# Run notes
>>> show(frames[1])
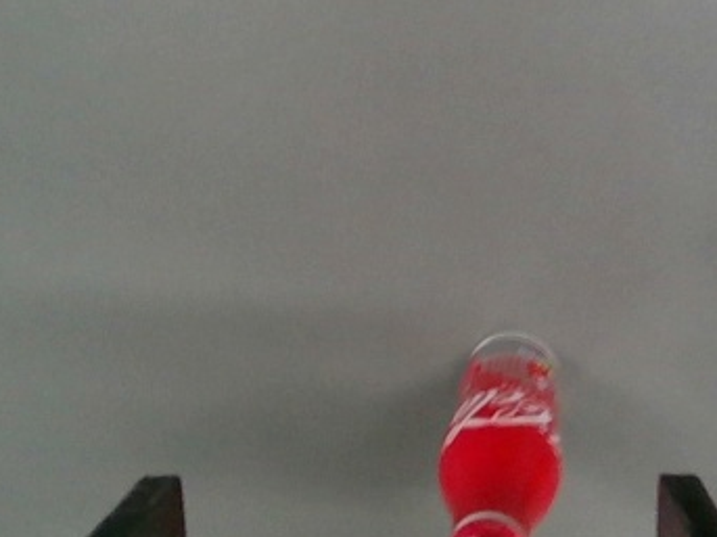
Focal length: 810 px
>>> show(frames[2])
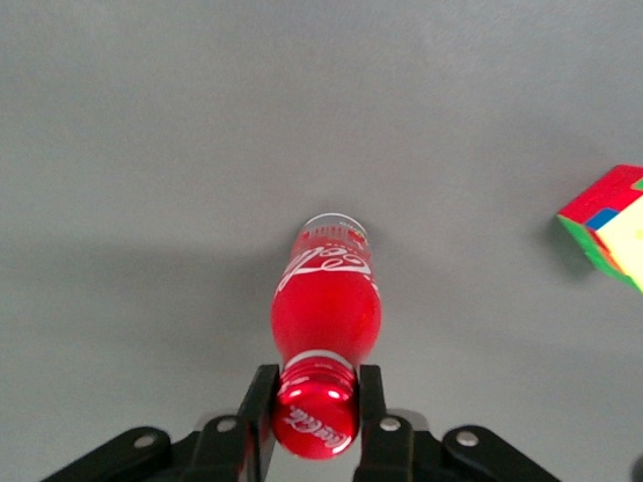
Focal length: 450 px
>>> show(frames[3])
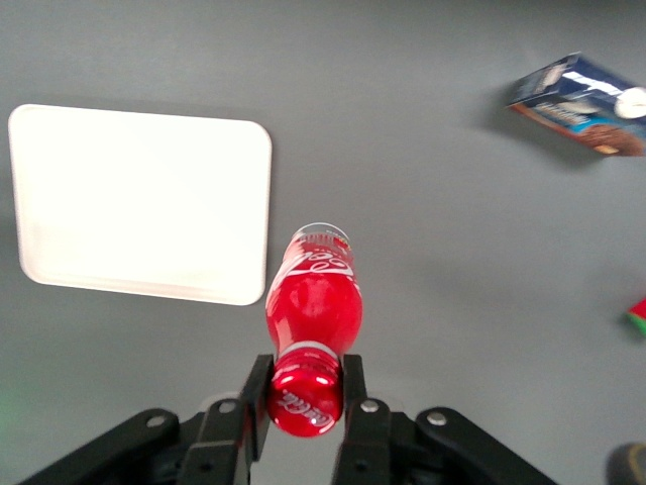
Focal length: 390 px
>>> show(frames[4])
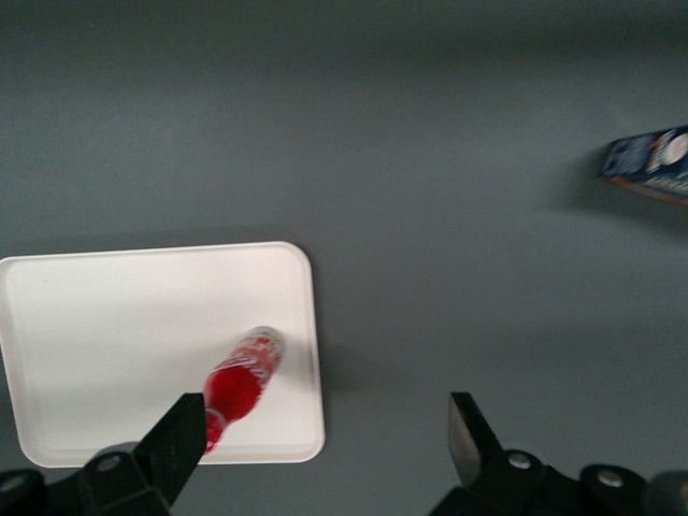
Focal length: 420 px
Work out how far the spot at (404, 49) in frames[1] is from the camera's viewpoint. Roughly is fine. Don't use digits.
forty-two centimetres

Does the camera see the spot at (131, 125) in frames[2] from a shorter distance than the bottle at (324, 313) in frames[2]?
no

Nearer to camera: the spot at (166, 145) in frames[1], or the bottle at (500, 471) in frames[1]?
the bottle at (500, 471) in frames[1]

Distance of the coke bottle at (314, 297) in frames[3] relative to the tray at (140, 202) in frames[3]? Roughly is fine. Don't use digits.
forty-seven centimetres

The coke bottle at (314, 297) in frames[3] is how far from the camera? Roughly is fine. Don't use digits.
nineteen centimetres

